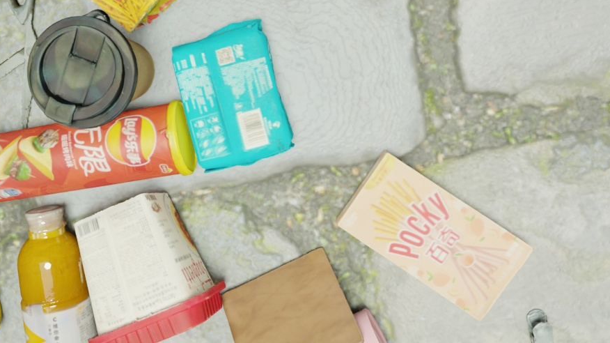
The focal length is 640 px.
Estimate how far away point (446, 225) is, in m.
0.581
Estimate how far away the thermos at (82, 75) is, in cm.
57.0
